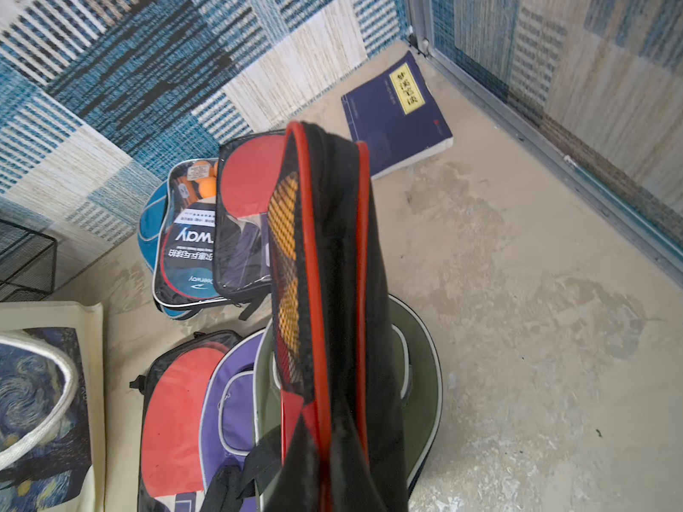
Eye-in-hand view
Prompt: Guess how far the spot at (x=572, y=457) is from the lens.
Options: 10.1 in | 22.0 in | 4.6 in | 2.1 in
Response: 10.1 in

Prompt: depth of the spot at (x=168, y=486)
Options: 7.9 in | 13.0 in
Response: 13.0 in

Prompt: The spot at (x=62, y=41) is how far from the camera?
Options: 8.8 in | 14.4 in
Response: 14.4 in

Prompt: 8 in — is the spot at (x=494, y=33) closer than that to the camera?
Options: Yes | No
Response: No

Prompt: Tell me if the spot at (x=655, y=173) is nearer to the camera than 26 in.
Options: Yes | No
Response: Yes

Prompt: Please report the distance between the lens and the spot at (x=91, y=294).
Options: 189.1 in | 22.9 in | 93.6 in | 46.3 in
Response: 22.9 in

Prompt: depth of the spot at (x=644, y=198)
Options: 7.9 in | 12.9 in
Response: 12.9 in

